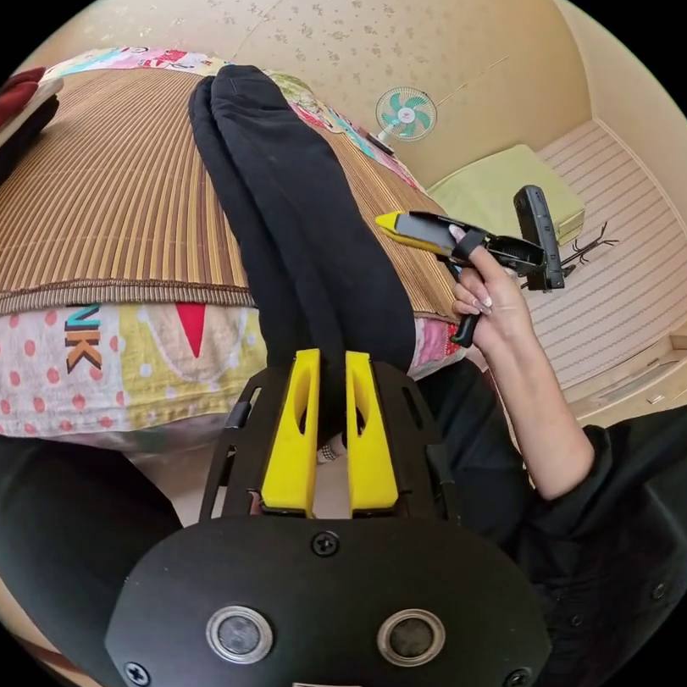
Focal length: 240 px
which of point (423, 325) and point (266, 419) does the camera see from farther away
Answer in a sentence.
Point (423, 325) is further away.

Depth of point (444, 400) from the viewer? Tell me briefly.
About 19.1 in.

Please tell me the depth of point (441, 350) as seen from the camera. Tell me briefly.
About 16.8 in from the camera.

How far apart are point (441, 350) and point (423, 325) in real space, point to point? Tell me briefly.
Around 4.1 in.

